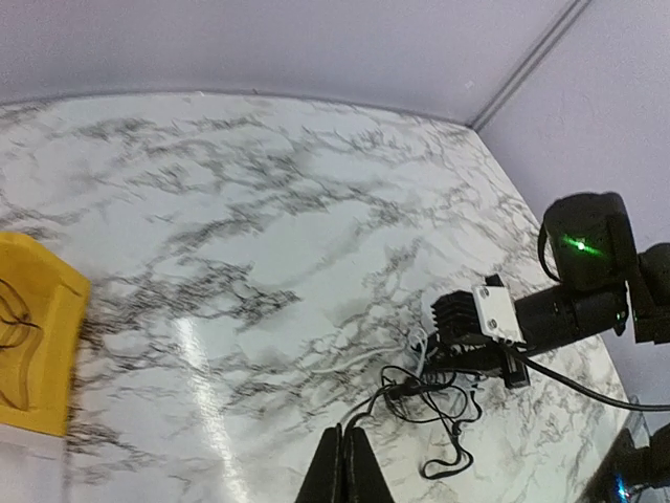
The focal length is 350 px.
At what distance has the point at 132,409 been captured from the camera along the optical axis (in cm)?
21.8

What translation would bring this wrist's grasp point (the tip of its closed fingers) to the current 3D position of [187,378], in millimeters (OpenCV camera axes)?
(-122, 42, 157)

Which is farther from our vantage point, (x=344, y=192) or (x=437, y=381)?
(x=344, y=192)

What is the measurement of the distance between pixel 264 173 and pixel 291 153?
58 millimetres

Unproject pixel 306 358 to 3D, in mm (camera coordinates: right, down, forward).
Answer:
(-31, 88, 302)

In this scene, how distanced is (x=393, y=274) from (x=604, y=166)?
0.530 meters

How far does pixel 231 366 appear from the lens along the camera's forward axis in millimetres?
271

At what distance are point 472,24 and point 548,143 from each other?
0.308 meters

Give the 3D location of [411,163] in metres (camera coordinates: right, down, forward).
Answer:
(0.112, -0.150, 0.541)

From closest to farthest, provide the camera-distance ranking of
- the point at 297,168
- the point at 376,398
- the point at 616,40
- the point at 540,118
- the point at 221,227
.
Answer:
the point at 376,398
the point at 221,227
the point at 297,168
the point at 616,40
the point at 540,118

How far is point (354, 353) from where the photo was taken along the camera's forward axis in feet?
1.065

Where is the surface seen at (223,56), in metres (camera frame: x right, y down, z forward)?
(-0.164, -0.281, 0.419)

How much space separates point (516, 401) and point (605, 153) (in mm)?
523

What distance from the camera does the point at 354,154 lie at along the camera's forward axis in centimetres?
48.9

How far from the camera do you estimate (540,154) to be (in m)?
0.672

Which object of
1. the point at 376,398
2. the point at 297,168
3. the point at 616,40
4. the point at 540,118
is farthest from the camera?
the point at 540,118

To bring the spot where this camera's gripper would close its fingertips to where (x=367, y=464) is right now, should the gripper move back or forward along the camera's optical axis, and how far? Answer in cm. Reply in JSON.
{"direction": "back", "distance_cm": 2.2}

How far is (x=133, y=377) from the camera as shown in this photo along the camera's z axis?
0.231 meters

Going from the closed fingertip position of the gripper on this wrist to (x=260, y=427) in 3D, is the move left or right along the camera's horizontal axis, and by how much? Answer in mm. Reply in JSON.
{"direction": "left", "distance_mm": 65}

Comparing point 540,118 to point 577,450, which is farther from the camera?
point 540,118

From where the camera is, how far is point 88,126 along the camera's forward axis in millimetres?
324

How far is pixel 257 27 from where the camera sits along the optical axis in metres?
0.399

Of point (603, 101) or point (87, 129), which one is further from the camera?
point (603, 101)

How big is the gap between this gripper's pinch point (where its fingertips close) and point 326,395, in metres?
0.210

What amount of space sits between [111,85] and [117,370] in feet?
1.237

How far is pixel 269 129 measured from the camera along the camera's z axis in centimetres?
44.3

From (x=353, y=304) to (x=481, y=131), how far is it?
0.657 metres
